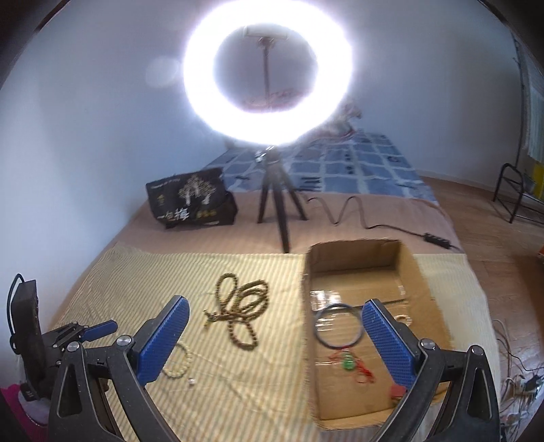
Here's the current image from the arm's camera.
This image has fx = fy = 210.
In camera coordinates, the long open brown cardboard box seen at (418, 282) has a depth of 0.249 m.
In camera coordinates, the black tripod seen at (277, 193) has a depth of 0.390 m.
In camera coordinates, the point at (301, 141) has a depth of 1.060 m.
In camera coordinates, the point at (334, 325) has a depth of 0.271 m.
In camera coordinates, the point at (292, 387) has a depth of 0.213 m.
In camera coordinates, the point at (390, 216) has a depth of 0.458 m.
